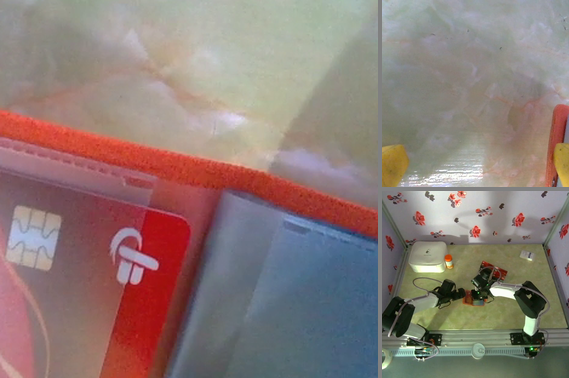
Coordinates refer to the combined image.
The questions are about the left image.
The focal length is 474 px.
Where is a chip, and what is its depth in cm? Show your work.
Location: (36, 239)
Edges: (26, 268), (39, 209)
Apparent size = sqrt((39 - 26)^2 + (268 - 209)^2) = 60 px
Physical size ≈ 1.2 cm
Depth = focal length * physical size / apparent size = 474 * 1.2 / 60 = 9.5 cm
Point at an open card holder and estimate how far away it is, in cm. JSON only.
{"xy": [352, 336], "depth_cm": 7.8}
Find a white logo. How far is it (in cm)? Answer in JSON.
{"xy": [128, 257], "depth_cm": 8.7}
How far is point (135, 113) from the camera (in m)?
0.099
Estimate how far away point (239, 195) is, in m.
0.081
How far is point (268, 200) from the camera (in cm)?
8.1
